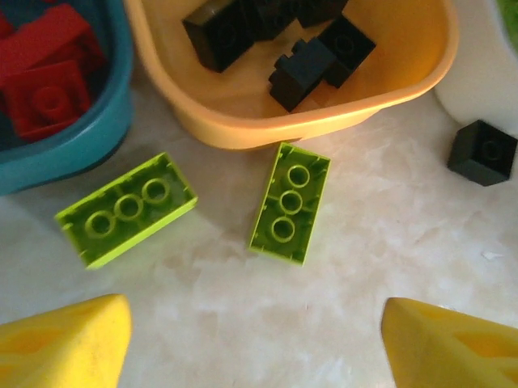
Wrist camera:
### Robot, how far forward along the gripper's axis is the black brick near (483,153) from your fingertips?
Approx. 0.13 metres.

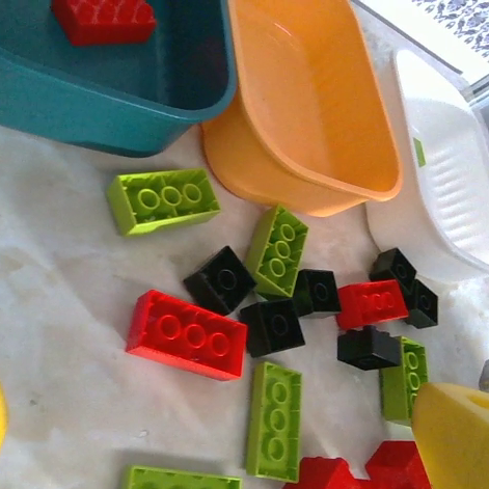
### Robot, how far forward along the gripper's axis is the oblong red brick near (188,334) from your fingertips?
Approx. 0.11 metres.

